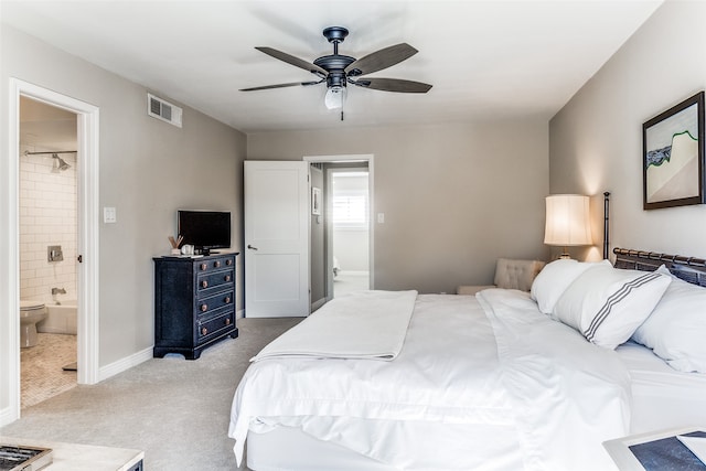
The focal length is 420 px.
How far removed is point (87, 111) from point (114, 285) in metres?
1.37

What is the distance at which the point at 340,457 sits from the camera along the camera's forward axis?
5.87 ft

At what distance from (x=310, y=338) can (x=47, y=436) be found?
1.68 metres

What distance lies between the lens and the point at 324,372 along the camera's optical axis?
1.79 metres

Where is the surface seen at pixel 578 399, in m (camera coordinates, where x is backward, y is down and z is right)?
(-1.56, 0.61, 0.84)

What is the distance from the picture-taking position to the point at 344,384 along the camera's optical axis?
5.77 ft

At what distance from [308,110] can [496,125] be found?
232 centimetres

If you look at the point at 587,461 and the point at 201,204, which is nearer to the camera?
the point at 587,461

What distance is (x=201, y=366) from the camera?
3.55 m

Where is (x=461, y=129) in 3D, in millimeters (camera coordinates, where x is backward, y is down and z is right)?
(-5211, -1320, 1354)

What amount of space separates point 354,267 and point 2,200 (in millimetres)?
8104

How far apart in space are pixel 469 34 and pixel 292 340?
2260 millimetres

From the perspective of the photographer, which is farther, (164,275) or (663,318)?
(164,275)

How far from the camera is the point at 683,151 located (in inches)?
87.8

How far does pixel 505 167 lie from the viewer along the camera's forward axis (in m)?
5.14

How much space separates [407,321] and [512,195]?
335 cm

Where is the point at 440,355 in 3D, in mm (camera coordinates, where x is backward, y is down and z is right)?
(-1834, 527, 385)

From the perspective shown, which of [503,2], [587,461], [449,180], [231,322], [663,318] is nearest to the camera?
[587,461]

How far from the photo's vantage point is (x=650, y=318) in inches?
72.9

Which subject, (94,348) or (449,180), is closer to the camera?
(94,348)

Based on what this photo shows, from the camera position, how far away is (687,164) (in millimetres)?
2195

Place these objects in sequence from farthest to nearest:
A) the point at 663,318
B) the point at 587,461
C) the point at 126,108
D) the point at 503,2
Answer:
1. the point at 126,108
2. the point at 503,2
3. the point at 663,318
4. the point at 587,461

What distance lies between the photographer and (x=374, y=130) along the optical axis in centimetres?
539
